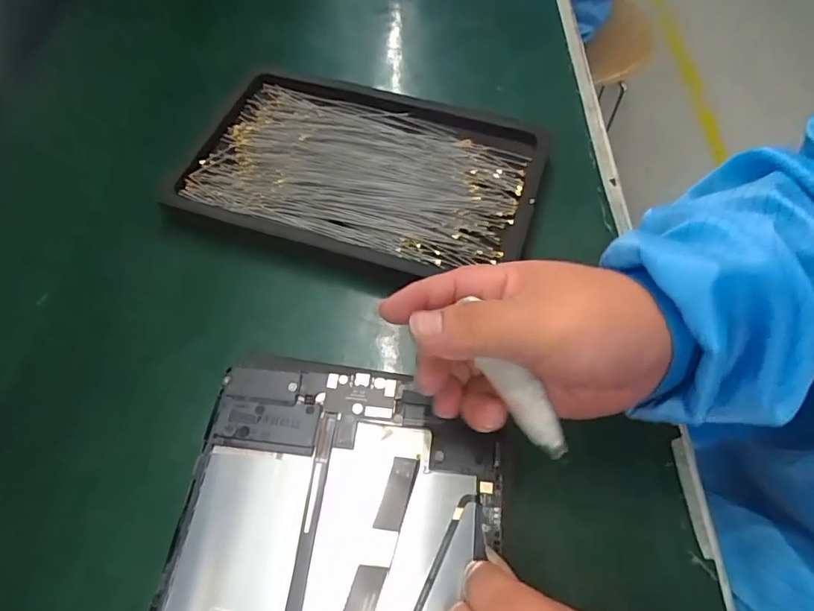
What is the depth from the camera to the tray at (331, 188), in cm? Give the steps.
Opposite edges: (212, 132), (532, 218)
Actual size across the view ≈ 23.8 cm
Size in the image = sqrt((532 - 212)^2 + (218 - 132)^2) = 331 px
Focal length ≈ 510 px
Depth = focal length * actual size / size in the image = 510 * 23.8 / 331 = 36.7 cm
